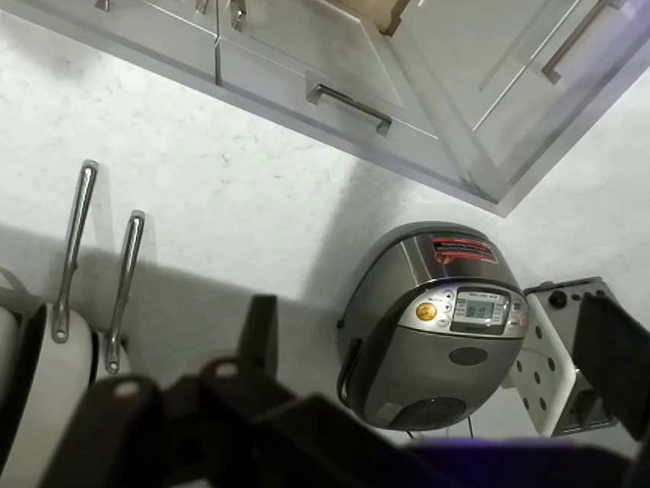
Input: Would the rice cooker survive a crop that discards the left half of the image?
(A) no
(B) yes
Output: B
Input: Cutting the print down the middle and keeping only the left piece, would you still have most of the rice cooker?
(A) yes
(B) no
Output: B
